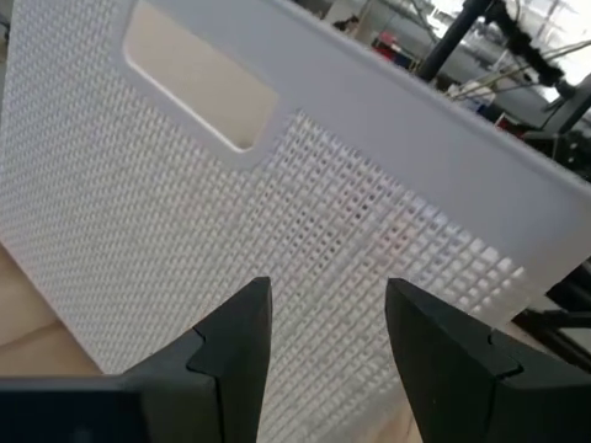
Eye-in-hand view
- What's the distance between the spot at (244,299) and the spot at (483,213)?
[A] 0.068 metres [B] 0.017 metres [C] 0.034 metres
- [A]
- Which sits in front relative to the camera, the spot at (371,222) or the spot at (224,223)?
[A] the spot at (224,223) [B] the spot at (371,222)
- [B]
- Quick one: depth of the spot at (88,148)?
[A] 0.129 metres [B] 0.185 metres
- [B]
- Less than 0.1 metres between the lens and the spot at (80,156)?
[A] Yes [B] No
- [B]
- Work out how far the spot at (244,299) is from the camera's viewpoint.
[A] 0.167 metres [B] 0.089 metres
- [B]
